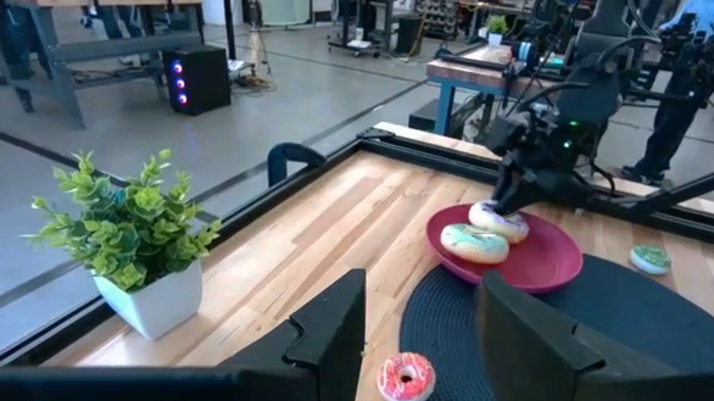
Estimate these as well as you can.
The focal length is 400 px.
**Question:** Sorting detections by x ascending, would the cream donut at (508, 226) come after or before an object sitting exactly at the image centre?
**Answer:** After

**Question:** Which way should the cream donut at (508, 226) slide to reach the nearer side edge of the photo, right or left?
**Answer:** Right

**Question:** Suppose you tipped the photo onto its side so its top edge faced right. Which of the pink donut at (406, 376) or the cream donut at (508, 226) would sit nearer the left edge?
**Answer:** The pink donut

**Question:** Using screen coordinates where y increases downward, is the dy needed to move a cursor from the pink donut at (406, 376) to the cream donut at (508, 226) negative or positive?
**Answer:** Negative

